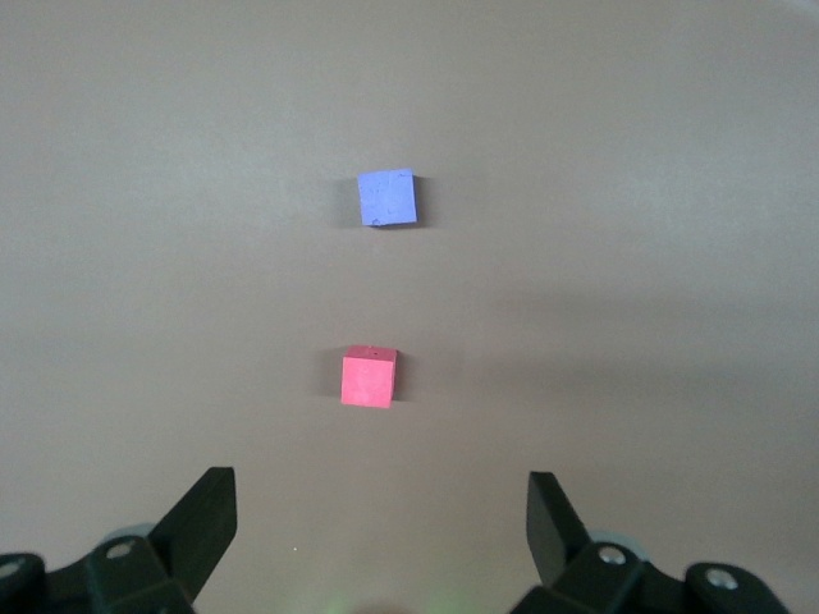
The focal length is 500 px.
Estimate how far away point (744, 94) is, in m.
0.584
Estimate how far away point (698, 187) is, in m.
0.603
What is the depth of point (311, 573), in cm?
70.2
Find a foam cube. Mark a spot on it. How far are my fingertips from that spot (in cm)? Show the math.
Where the fingertips would meet: at (382, 500), depth ≈ 16.4 cm
Foam cube: at (367, 370), depth ≈ 59.2 cm
Forward = object depth - fingertip depth = 59.2 - 16.4 = 42.8 cm
Right of the fingertips ≈ -4.4 cm
Down from the fingertips ≈ 0.7 cm
Straight-line distance = √(forward² + right² + down²) = √(42.8² + (-4.4)² + 0.7²) = 43.0 cm
